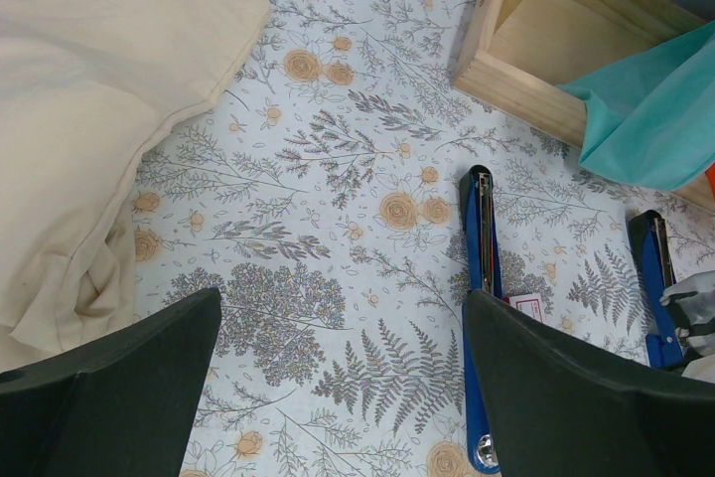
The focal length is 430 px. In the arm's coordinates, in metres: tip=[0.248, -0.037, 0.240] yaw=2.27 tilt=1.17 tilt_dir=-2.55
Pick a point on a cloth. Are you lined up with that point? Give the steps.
Cloth: pixel (68, 79)
Going straight down, the gripper lands at: (281, 339)
Offset right in the picture ~ -0.161 m
Offset up in the picture ~ 0.163 m
Picture right, in the arm's axes = (cos(yaw), sin(yaw)) = (cos(2.27), sin(2.27)) = (-0.644, 0.765)
Picture up, in the arm's axes = (-sin(yaw), cos(yaw)) = (-0.765, -0.644)
Move = offset right * picture right + offset up * picture up = -0.161 * (-0.644, 0.765) + 0.163 * (-0.765, -0.644) = (-0.021, -0.228) m
Goal = tip + move = (0.248, -0.037) + (-0.021, -0.228) = (0.227, -0.265) m
Length of the move = sqrt((-0.021)**2 + (-0.228)**2) = 0.229 m
Lined up (within 0.02 m)? 0.229 >= 0.02, so no
